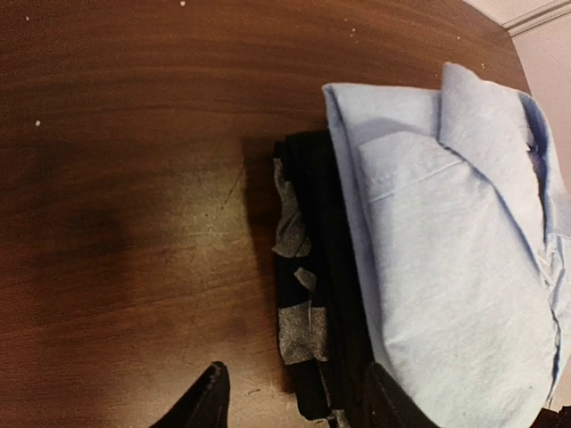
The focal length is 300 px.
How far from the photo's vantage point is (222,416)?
0.084m

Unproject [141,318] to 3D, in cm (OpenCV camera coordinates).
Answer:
(-8.4, 5.3, 14.5)

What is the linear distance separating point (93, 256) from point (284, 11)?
0.703 ft

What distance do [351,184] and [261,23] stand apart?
0.156 m

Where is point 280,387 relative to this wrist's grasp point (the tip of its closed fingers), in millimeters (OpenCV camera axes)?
(-9, 56, 86)

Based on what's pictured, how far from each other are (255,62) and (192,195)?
99 mm

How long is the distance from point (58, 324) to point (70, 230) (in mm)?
53

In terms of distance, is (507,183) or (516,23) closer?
(507,183)

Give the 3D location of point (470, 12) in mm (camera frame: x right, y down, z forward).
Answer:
(281, -333, 338)

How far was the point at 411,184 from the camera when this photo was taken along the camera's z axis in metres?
0.101

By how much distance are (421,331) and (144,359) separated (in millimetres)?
145

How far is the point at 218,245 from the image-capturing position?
6.57 inches

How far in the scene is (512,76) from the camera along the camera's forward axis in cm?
38.2

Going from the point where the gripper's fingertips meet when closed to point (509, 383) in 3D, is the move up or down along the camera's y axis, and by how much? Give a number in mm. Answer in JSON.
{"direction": "down", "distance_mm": 23}

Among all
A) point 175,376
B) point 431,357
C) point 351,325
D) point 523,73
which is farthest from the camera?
point 523,73

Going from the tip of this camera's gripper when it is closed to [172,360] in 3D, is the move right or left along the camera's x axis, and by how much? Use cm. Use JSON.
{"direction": "left", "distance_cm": 7.1}

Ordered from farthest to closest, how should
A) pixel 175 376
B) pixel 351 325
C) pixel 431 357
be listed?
pixel 175 376 → pixel 351 325 → pixel 431 357

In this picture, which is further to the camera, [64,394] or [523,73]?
[523,73]

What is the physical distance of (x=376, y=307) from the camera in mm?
108

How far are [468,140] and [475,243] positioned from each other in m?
0.043

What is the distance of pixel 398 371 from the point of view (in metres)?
0.103

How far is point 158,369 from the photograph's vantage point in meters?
0.147

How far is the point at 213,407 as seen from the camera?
0.076 metres

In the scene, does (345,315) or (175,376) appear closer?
(345,315)

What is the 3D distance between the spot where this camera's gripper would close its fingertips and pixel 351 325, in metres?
0.044

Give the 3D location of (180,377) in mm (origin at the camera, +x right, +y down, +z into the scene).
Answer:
(-66, 91, 152)

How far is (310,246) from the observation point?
15.9 cm
